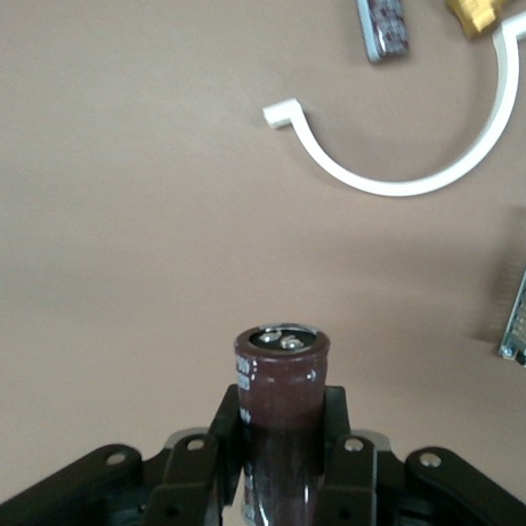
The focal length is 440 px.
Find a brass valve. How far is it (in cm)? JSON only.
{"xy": [475, 0], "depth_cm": 29.8}
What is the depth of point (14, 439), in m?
0.412
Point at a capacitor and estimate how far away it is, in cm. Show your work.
Pixel: (280, 357)
Edges: (244, 426), (322, 426)
Size in pixels = 322 − 244 = 78 px
Physical size ≈ 2.3 cm
Depth = focal length × physical size / size in pixels = 440 × 2.3 / 78 = 13.0 cm
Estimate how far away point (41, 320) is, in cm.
38.9
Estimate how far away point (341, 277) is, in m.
0.360
